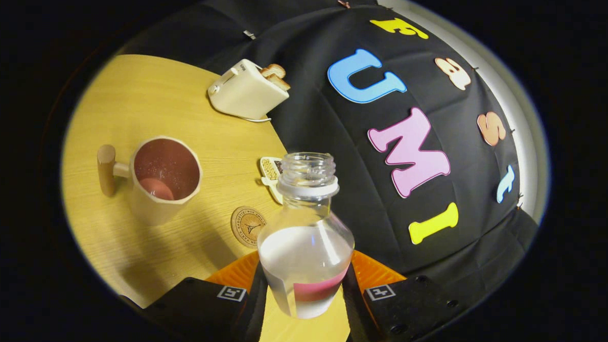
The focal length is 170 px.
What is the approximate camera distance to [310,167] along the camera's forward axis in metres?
0.080

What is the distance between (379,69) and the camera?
55.3cm

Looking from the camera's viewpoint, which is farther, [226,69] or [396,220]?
[226,69]

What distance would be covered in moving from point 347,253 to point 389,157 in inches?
24.41

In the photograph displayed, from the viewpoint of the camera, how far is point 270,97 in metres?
0.434

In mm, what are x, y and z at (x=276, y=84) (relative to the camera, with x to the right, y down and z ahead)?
(-80, -285, 414)

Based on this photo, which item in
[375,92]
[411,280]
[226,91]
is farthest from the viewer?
[375,92]

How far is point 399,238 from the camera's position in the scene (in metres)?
0.631

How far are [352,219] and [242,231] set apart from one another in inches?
21.66

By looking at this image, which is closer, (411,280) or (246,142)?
(411,280)

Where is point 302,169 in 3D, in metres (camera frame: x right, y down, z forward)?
(-0.001, -0.001, 0.080)

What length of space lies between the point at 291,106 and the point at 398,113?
1.491 feet

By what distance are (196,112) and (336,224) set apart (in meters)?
0.453

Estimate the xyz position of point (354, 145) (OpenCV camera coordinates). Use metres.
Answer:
(0.200, -0.117, 0.640)

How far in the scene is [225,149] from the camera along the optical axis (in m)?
0.364

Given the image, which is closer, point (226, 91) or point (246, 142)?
point (226, 91)

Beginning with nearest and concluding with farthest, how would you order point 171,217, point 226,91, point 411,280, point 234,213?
1. point 411,280
2. point 171,217
3. point 234,213
4. point 226,91

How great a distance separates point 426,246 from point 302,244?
0.889 metres

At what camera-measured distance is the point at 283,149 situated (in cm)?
65.3

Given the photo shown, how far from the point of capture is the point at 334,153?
2.183 ft

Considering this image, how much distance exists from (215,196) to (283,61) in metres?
0.790

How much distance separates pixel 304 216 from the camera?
0.284 ft

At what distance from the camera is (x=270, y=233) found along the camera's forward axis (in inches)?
3.60
